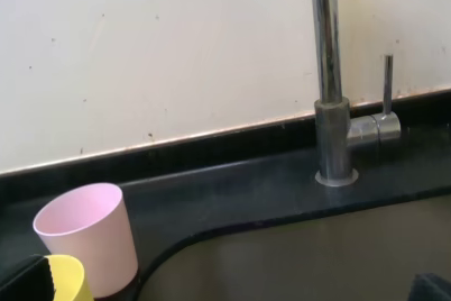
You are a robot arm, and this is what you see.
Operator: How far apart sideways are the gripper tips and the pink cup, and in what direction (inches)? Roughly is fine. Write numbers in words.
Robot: five inches to the left
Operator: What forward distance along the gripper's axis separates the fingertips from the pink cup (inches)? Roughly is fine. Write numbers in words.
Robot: six inches
